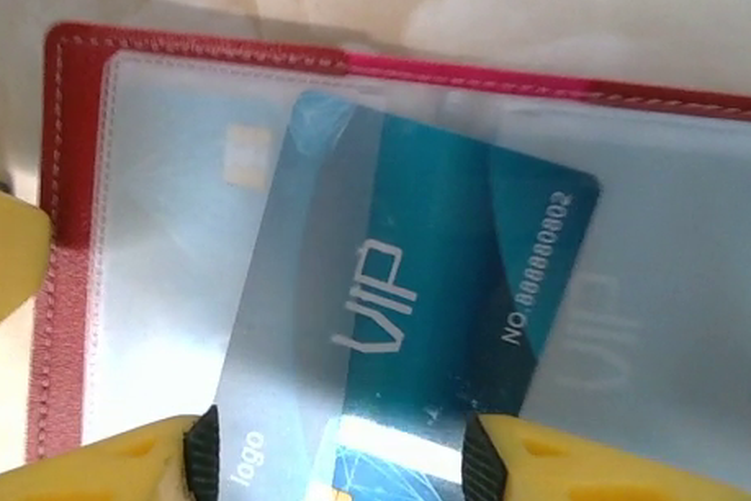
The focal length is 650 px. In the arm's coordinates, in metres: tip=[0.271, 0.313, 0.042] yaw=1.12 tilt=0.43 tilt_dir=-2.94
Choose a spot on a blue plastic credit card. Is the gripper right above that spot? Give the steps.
Blue plastic credit card: at (401, 279)
Going straight down, the gripper lands at: (377, 380)
Error right in the picture ≈ 0.004 m
Error up in the picture ≈ 0.019 m
Picture right, in the arm's axes = (cos(yaw), sin(yaw)) = (cos(1.12), sin(1.12)) = (0.436, 0.900)
Picture up, in the arm's axes = (-sin(yaw), cos(yaw)) = (-0.900, 0.436)
Move = error right · picture right + error up · picture up = 0.004 · (0.436, 0.900) + 0.019 · (-0.900, 0.436) = (-0.015, 0.012) m
Goal = tip + move = (0.271, 0.313) + (-0.015, 0.012) = (0.256, 0.325) m
Distance to move = √((-0.015)² + 0.012²) = 0.019 m
Lined up (within 0.02 m)? 0.019 < 0.02, so yes
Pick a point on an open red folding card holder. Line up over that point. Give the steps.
Open red folding card holder: at (66, 297)
Going straight down, the gripper lands at: (377, 380)
Error right in the picture ≈ -0.065 m
Error up in the picture ≈ 0.012 m
Picture right, in the arm's axes = (cos(yaw), sin(yaw)) = (cos(1.12), sin(1.12)) = (0.436, 0.900)
Picture up, in the arm's axes = (-sin(yaw), cos(yaw)) = (-0.900, 0.436)
Move = error right · picture right + error up · picture up = -0.065 · (0.436, 0.900) + 0.012 · (-0.900, 0.436) = (-0.039, -0.053) m
Goal = tip + move = (0.271, 0.313) + (-0.039, -0.053) = (0.232, 0.260) m
Distance to move = √((-0.039)² + (-0.053)²) = 0.066 m
Lined up before the move (within 0.02 m)? 0.066 ≥ 0.02, so no
